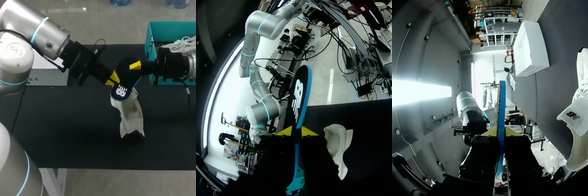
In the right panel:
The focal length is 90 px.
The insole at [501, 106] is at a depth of 0.1 meters.
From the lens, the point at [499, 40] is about 4.3 meters away.
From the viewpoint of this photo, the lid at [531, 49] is 0.3 meters away.
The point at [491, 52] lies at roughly 4.6 meters from the camera.
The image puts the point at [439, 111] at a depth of 3.0 meters.
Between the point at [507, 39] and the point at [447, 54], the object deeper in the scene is the point at [507, 39].
